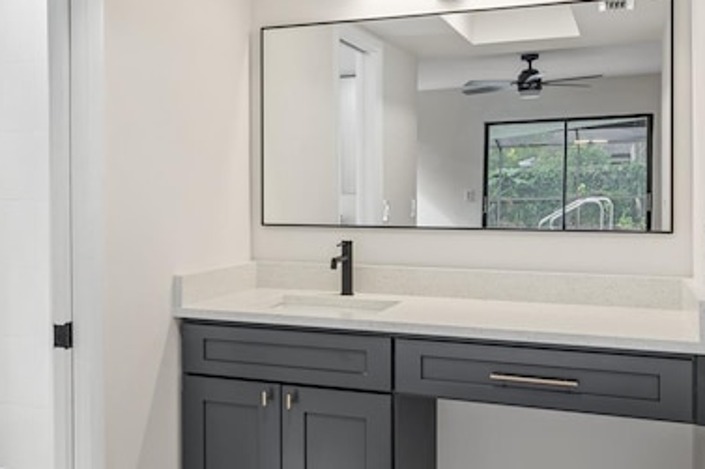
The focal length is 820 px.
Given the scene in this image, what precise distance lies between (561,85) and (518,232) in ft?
1.81

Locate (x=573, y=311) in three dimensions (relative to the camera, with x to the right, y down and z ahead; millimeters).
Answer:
(728, 251, 2805)

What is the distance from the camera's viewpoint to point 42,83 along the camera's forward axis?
11.0 feet

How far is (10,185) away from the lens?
3.43 meters

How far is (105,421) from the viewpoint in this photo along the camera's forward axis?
7.76 feet

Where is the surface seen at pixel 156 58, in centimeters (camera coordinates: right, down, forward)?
(-63, -56, 258)

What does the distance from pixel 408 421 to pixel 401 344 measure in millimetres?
319

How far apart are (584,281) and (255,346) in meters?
1.16

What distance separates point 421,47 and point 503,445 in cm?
150

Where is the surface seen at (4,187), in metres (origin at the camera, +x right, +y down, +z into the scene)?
(-1.49, -0.20, 3.44)

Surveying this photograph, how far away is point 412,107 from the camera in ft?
10.3

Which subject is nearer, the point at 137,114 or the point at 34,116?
the point at 137,114

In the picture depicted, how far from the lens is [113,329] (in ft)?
7.84

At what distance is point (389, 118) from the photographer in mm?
3175

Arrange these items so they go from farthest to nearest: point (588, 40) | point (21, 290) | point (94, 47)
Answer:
point (21, 290) > point (588, 40) > point (94, 47)

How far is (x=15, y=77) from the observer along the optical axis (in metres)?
3.39

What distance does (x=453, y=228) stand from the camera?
311cm

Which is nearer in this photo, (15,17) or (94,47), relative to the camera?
(94,47)

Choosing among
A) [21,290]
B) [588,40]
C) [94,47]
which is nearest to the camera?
[94,47]

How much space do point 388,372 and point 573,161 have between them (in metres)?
1.03

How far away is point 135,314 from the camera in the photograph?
250 centimetres

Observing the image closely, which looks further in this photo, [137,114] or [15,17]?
[15,17]

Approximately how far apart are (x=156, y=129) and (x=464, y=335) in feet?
3.79
